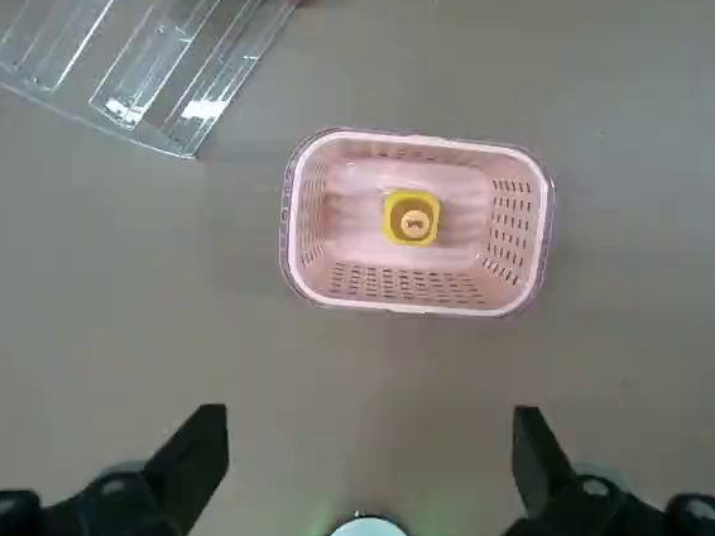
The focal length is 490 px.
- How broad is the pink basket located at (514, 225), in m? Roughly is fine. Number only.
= 0.20
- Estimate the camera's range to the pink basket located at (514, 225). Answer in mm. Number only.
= 618
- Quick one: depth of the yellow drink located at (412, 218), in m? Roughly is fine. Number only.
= 0.49
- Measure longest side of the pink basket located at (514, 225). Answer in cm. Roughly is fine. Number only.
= 30
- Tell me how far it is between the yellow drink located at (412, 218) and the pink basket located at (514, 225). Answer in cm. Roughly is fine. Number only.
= 18
